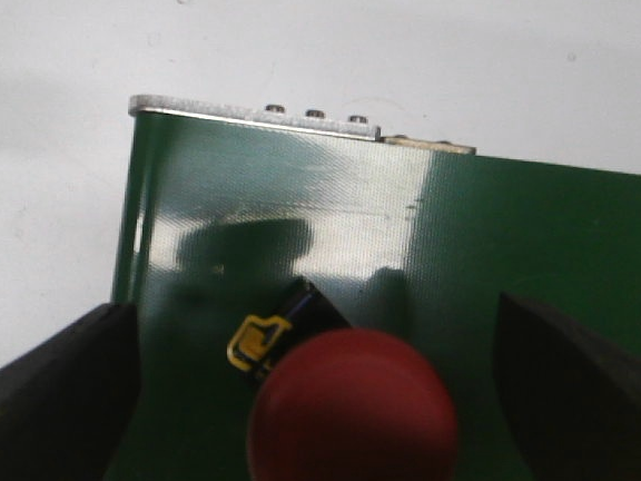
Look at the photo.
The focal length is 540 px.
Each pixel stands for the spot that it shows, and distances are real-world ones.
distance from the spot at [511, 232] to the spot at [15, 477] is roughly 0.154 m
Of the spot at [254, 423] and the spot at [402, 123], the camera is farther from the spot at [402, 123].
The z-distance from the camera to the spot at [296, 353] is 0.117 m.
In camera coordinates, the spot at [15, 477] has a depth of 0.071 m.
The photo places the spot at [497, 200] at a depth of 0.181 m.
